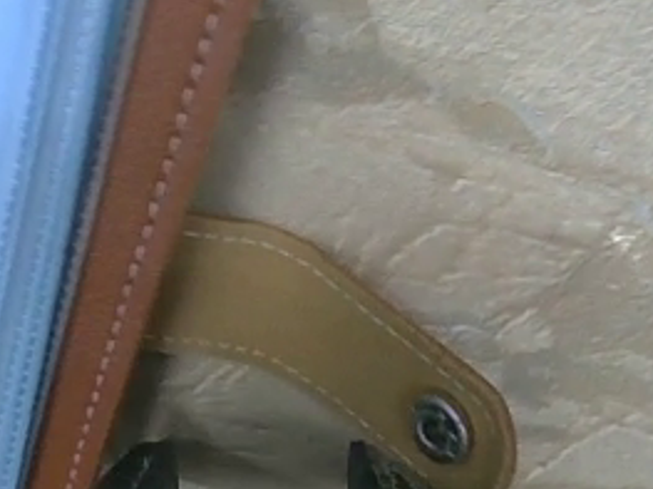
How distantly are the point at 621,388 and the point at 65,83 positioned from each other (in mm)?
87

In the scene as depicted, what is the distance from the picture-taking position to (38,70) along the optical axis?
105 millimetres

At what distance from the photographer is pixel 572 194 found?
0.130 metres

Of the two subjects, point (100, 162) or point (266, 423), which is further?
point (266, 423)

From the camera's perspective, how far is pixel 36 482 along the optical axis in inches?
5.27

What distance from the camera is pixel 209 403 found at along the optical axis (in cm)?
14.5

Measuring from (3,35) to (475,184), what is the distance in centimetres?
6.1

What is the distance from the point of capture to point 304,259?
0.132 metres

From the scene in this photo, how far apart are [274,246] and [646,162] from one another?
1.92 inches

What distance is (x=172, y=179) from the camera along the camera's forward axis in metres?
0.115

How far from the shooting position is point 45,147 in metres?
0.110

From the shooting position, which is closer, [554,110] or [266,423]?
[554,110]

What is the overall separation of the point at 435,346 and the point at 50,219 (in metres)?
0.056

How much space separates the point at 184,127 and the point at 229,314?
3.2 centimetres

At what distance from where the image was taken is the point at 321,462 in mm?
149

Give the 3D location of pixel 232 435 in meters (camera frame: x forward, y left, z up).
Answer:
(0.148, 0.015, -0.029)

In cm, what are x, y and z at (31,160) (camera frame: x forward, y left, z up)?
(11.1, 3.4, 0.9)

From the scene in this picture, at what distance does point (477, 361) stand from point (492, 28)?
4.6cm

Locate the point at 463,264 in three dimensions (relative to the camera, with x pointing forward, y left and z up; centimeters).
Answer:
(13.4, -1.8, -0.3)

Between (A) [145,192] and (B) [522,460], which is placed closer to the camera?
(A) [145,192]

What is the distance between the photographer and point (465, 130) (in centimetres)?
12.7
